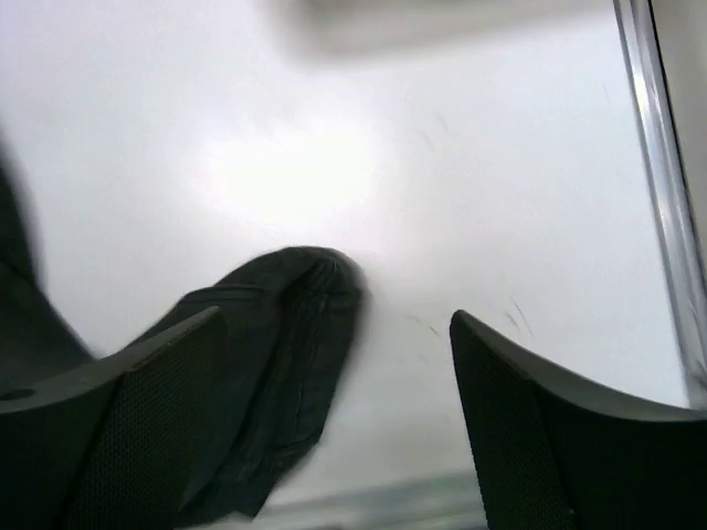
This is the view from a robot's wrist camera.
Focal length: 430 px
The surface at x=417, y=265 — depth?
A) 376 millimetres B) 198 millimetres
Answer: A) 376 millimetres
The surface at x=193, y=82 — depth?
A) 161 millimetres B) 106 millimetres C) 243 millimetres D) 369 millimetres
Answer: D) 369 millimetres
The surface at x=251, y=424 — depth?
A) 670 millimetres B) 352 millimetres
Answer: B) 352 millimetres
